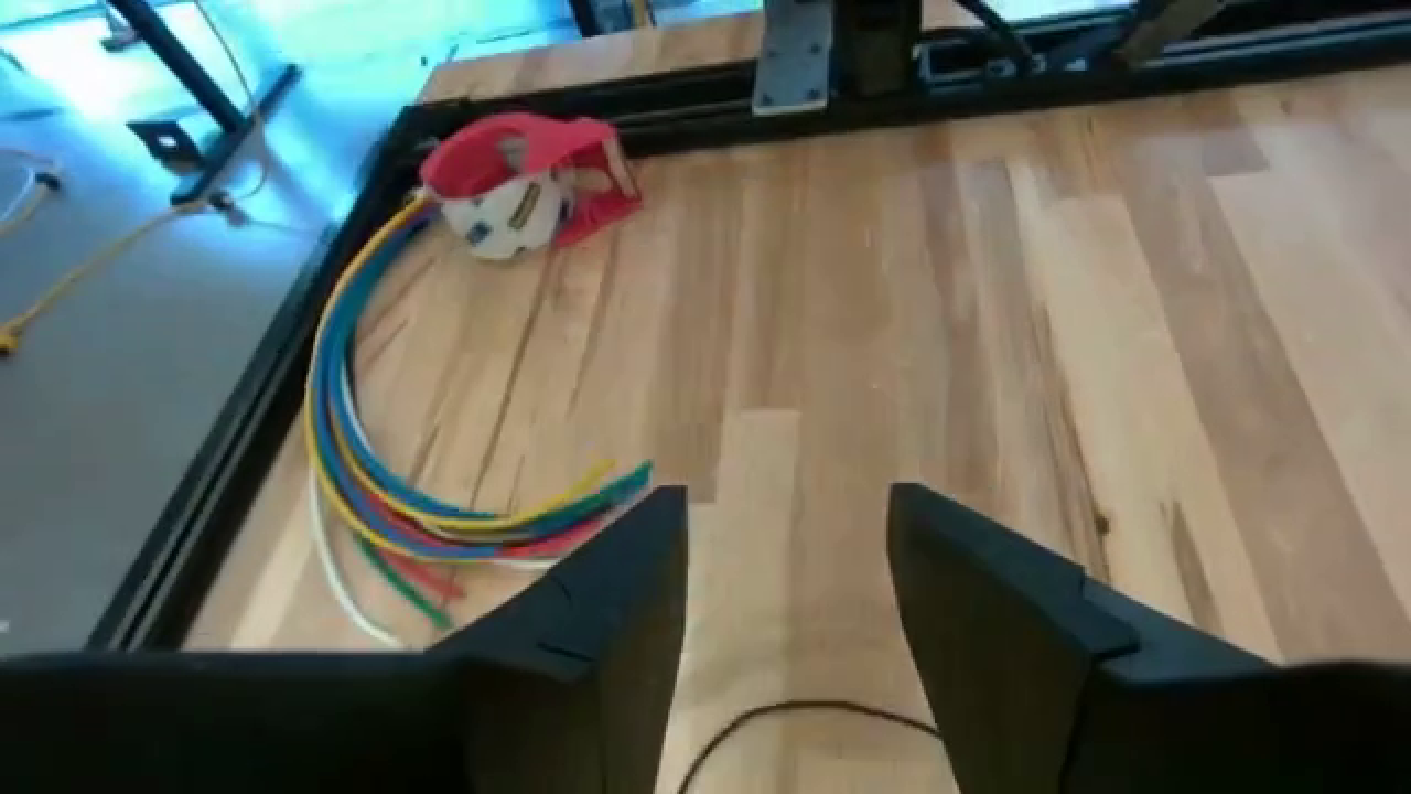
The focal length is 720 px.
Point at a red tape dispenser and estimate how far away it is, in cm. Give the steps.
Location: (525, 177)
Endpoints: (444, 213), (619, 144)
Span in pixels = √((619 − 444)² + (213 − 144)²) = 188 px
Physical span ≈ 11.9 cm
Depth = focal length × physical span / span in pixels = 720 × 11.9 / 188 = 45.6 cm
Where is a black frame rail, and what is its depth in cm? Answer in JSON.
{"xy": [1271, 40], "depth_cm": 41.4}
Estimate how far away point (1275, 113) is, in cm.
40.4
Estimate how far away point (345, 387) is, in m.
0.429
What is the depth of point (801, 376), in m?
0.374
